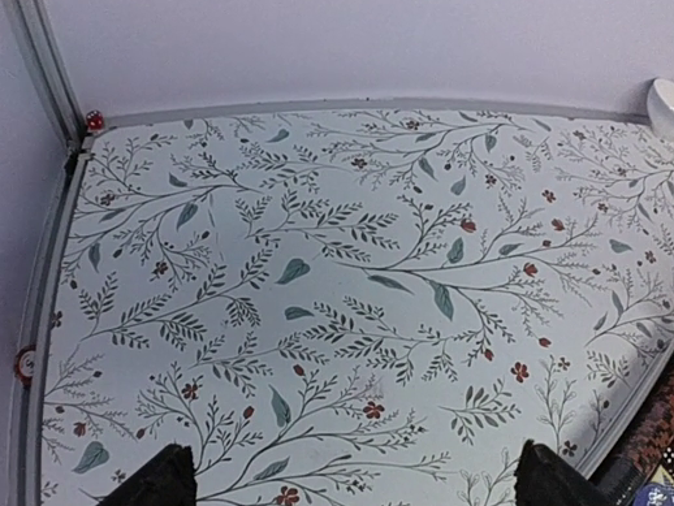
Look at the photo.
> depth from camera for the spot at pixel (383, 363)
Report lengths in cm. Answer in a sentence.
The distance from the camera to the spot at pixel (383, 363) is 33.7 cm.
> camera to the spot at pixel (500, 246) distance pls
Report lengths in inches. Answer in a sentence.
Seen from the camera, the spot at pixel (500, 246) lies at a depth of 16.0 in.
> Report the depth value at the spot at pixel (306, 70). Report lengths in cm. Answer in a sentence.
The camera is separated from the spot at pixel (306, 70) by 48.1 cm.
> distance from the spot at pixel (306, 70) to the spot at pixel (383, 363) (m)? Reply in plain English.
Straight-line distance, the spot at pixel (306, 70) to the spot at pixel (383, 363): 0.336 m.
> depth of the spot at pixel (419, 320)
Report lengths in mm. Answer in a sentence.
The z-distance from the camera to the spot at pixel (419, 320) is 359 mm.
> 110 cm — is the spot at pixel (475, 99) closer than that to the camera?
Yes.
